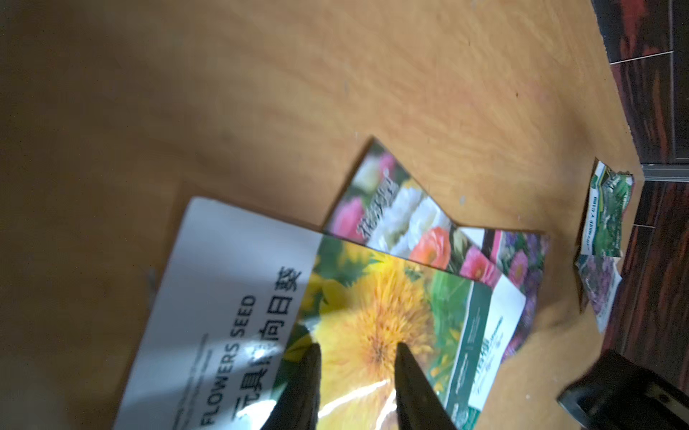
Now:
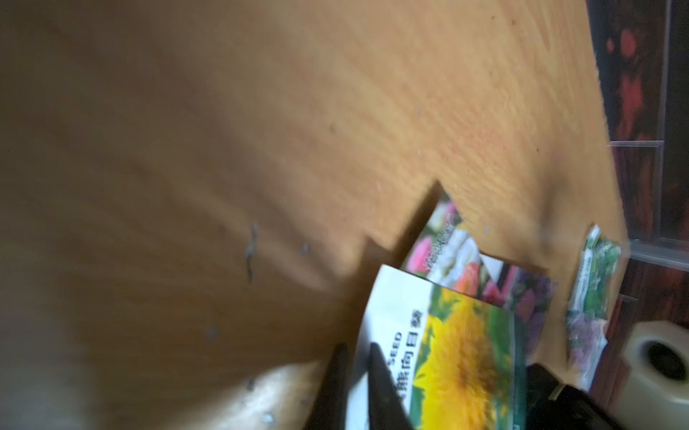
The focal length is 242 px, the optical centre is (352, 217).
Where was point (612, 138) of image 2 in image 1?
[611, 59]
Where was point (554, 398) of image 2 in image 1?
moved
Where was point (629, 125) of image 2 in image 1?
[632, 40]
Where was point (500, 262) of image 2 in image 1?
[483, 230]
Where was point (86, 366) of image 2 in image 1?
out of view
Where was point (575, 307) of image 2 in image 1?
[582, 252]
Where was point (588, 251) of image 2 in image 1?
[593, 190]
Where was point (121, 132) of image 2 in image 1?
out of view
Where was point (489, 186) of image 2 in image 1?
[459, 152]
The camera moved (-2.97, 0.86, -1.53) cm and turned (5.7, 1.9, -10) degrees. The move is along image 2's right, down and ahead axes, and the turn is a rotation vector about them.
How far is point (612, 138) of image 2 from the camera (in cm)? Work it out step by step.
In image 1: (611, 59)
Lens distortion: small, but non-square pixels can throw off triangulation
Depth by eye ≈ 34.6 cm
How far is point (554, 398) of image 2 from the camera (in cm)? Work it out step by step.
In image 1: it moved, so can't triangulate
Depth by eye ≈ 18.8 cm
